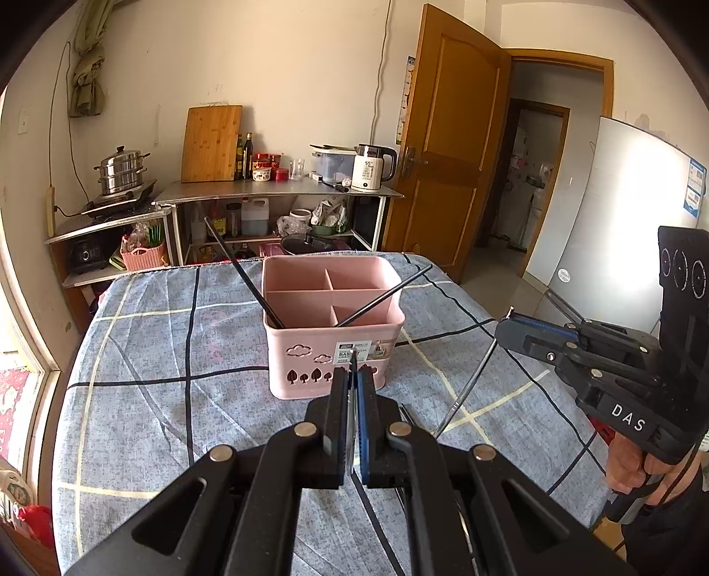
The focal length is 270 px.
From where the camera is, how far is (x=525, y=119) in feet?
7.525

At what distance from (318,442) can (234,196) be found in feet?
3.781

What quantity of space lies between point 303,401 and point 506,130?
3484 mm

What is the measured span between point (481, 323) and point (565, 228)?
2523 millimetres

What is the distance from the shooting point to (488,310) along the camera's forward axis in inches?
75.20

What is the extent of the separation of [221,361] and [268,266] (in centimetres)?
14.8

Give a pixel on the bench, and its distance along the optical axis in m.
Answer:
(146,354), 0.307 m

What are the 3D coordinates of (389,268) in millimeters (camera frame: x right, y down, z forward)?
(46, -43, 322)

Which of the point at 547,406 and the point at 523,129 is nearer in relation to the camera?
the point at 547,406

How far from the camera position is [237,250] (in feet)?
4.963

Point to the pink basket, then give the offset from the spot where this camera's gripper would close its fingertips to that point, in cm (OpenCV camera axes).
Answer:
(332,337), offset (-1.8, -0.3, 13.8)

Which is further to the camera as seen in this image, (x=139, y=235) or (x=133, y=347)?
(x=139, y=235)

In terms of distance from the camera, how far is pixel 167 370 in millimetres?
298

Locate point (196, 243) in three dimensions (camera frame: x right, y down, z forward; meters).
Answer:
(-0.846, -0.338, 1.310)

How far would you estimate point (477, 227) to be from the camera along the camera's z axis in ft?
6.016

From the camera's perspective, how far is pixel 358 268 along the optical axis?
335 millimetres

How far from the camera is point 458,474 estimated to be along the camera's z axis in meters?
0.061

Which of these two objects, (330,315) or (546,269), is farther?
(546,269)

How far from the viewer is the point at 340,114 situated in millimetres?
1341
